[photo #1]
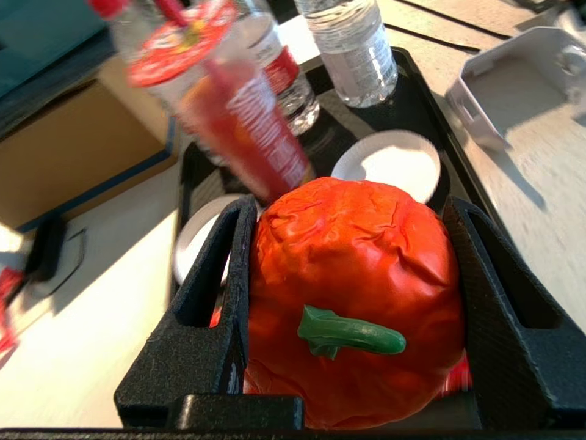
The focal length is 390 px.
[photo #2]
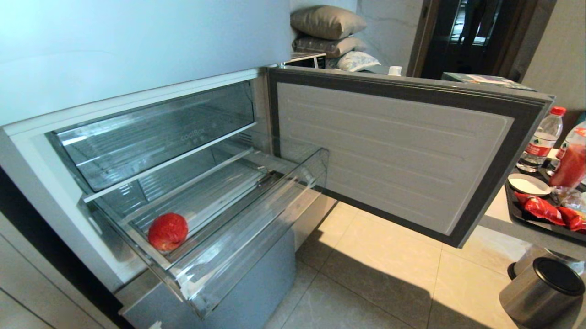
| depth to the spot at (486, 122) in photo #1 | 11.6 inches |
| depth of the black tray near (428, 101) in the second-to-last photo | 15.1 inches |
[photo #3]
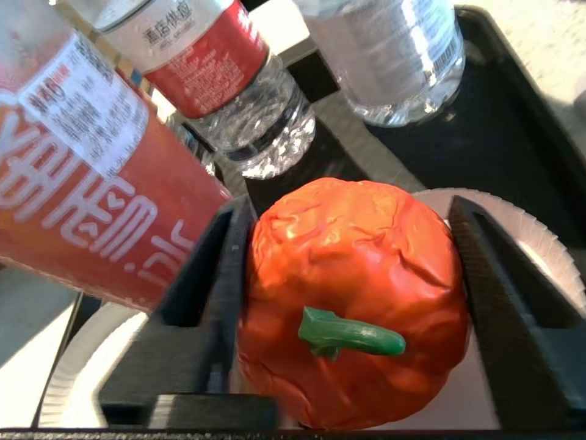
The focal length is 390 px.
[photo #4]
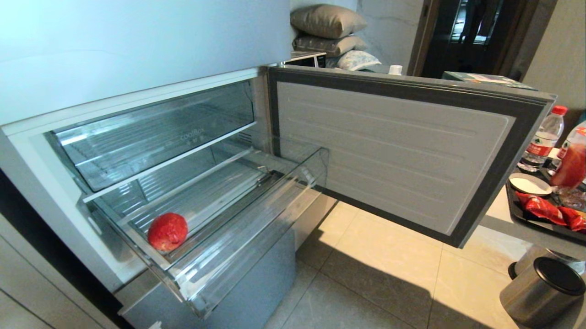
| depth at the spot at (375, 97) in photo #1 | 16.5 inches |
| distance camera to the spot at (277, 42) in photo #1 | 15.1 inches |
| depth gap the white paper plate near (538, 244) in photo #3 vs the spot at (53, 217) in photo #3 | 1.2 inches |
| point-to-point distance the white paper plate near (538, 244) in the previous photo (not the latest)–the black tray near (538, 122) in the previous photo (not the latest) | 2.3 inches |
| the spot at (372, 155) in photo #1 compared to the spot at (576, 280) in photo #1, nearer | The spot at (576, 280) in photo #1 |
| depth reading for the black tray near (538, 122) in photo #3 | 6.6 inches |
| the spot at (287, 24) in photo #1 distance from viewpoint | 25.0 inches |
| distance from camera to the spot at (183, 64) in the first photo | 10.1 inches |
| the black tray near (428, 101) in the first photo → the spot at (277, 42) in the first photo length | 6.2 inches |
